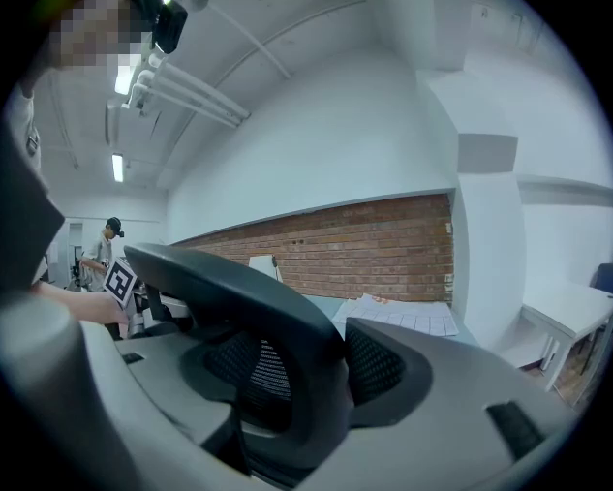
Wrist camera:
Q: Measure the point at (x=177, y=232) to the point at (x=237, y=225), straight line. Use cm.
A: 217.2 centimeters.
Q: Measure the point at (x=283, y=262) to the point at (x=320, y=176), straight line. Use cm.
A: 73.6 centimeters.
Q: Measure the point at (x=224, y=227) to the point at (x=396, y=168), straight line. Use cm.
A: 160.7 centimeters.
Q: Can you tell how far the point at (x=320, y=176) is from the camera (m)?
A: 0.904 meters.
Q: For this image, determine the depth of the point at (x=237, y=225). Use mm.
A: 1346 millimeters.
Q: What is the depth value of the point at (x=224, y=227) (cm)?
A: 145.2 centimeters.
